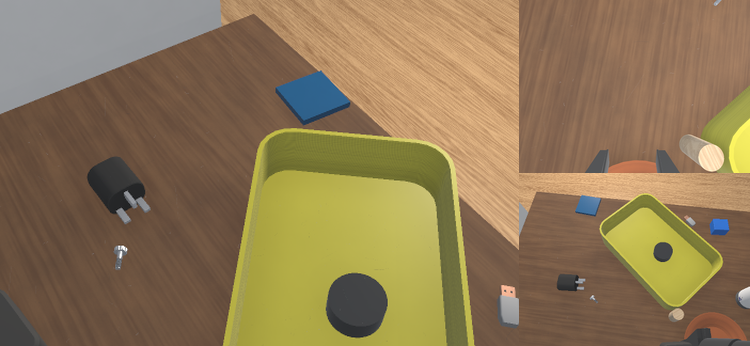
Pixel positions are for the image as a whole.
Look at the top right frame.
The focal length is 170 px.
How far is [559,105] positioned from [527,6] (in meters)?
0.138

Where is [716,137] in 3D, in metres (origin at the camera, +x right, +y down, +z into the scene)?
(0.088, 0.055, 0.187)

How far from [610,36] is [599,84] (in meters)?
0.064

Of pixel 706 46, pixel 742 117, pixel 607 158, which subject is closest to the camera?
pixel 607 158

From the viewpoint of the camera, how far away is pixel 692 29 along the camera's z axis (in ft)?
0.775

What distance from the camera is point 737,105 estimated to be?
0.206 meters

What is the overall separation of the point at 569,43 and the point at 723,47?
0.676 feet

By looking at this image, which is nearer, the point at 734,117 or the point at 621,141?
the point at 734,117

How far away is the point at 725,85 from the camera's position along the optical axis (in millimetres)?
230

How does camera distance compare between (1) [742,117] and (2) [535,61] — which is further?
(2) [535,61]

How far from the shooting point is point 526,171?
0.204 meters

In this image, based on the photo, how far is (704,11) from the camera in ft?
0.789

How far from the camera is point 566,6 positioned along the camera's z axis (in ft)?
0.755

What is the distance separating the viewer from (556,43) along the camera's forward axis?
0.224 m

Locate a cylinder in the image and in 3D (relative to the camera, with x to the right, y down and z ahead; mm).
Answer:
(702, 152), at (63, 62, 161)

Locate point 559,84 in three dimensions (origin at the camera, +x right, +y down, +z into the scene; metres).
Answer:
(-0.095, -0.002, 0.218)

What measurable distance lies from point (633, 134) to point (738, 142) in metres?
0.133

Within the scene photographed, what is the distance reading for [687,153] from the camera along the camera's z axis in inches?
7.48
